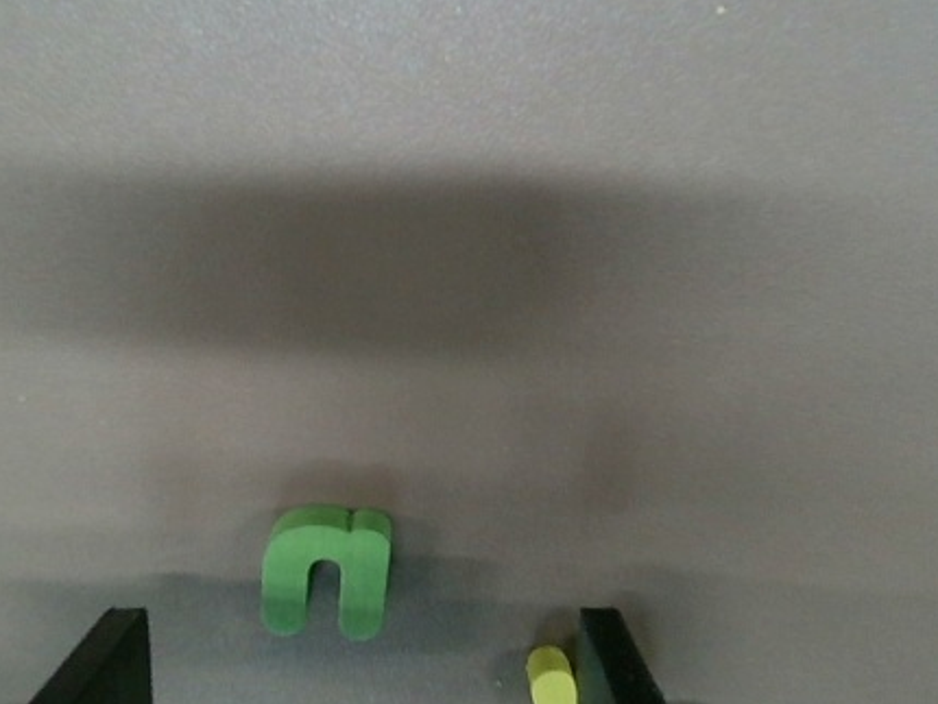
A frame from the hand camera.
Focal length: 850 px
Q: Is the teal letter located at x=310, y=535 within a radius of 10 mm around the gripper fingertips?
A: No
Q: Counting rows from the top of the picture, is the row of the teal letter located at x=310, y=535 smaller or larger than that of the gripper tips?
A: Smaller
